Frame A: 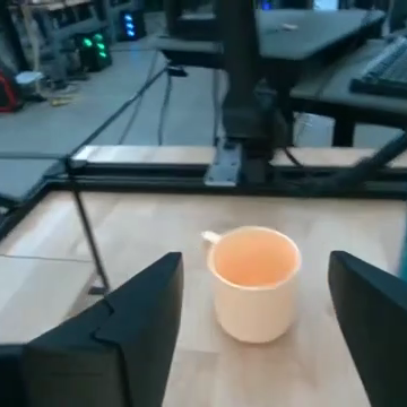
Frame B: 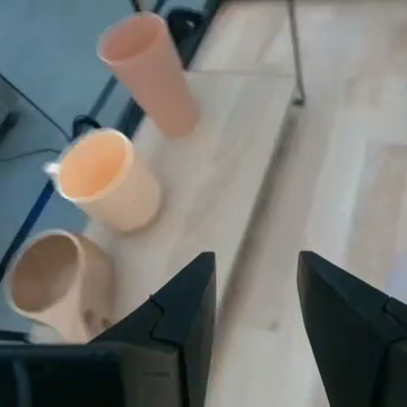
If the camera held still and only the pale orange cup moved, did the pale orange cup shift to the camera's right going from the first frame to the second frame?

No

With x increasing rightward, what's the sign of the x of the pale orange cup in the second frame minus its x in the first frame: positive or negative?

Negative

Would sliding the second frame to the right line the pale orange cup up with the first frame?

Yes

